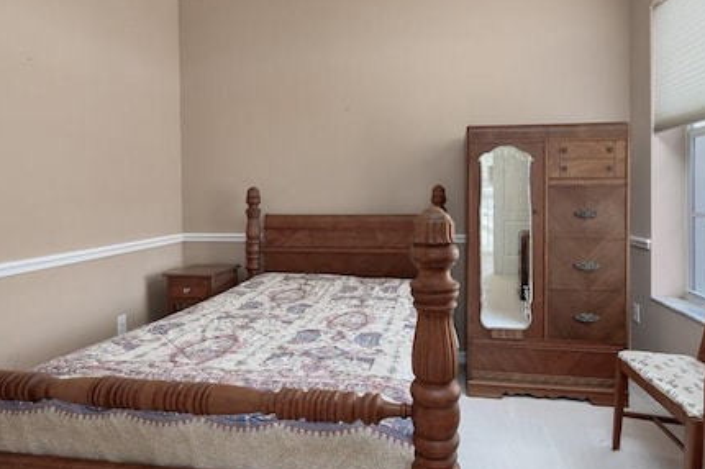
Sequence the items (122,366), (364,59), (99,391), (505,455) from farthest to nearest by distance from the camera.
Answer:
1. (364,59)
2. (505,455)
3. (122,366)
4. (99,391)

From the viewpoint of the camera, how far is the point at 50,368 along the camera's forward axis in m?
1.45

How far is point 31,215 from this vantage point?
2268 mm

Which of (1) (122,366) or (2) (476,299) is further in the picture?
(2) (476,299)

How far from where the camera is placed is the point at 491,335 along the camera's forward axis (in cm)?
263

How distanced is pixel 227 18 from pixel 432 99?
1778 mm

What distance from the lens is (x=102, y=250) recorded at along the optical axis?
2.72 meters

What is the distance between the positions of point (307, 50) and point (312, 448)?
2945 mm

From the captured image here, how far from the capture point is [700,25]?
2095 millimetres

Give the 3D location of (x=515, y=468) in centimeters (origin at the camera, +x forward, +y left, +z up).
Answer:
(195, -78, -109)

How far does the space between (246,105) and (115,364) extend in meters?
2.40

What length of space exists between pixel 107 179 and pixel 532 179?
267 centimetres

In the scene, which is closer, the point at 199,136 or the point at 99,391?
the point at 99,391

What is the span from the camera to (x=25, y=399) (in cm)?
118

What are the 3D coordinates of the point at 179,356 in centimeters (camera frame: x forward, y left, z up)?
(157, 61, -43)

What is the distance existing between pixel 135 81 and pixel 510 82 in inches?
105

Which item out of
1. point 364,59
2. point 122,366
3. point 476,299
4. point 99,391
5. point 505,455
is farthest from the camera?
point 364,59

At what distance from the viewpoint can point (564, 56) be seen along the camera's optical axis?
9.23 ft

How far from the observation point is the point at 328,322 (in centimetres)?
200

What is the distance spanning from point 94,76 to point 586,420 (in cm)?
354

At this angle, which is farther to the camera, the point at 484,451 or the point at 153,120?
the point at 153,120

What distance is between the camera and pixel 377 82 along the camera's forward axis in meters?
3.11

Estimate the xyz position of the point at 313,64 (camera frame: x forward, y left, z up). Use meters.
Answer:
(3.21, 0.29, 1.34)
